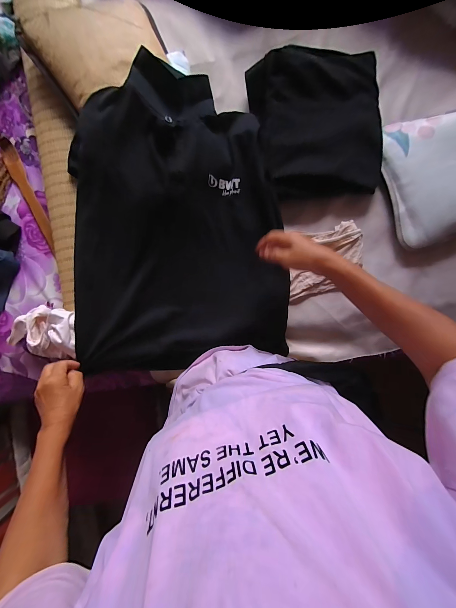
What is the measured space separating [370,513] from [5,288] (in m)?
0.755

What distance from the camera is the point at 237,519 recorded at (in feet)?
0.514

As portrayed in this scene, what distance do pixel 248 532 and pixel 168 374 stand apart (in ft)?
1.414

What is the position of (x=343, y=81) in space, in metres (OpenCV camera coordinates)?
(0.232, -0.444, 0.489)

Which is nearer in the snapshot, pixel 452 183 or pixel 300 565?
pixel 300 565

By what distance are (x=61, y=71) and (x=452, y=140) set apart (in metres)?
0.732

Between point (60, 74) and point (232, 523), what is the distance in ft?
2.316

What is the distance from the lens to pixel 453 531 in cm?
15.0

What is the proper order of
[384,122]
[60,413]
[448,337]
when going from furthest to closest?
[384,122] → [60,413] → [448,337]

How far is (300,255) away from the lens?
364 mm

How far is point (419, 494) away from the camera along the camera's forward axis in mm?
168

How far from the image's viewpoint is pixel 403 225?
48.9cm

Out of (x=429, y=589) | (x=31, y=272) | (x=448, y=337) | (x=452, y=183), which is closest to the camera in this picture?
(x=429, y=589)

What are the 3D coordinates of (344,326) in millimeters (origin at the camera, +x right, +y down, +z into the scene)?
(253, 48, 530)

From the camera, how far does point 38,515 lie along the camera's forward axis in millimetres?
305

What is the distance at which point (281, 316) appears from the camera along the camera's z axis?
1.691 feet

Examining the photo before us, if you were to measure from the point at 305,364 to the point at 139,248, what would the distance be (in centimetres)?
38.0

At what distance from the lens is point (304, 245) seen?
0.365 m

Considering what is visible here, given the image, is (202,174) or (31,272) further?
(31,272)

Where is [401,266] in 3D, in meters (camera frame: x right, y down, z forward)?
(0.364, -0.078, 0.513)

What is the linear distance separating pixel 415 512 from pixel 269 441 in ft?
0.328

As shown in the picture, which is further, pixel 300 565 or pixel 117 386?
pixel 117 386

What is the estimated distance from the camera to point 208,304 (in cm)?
53.4
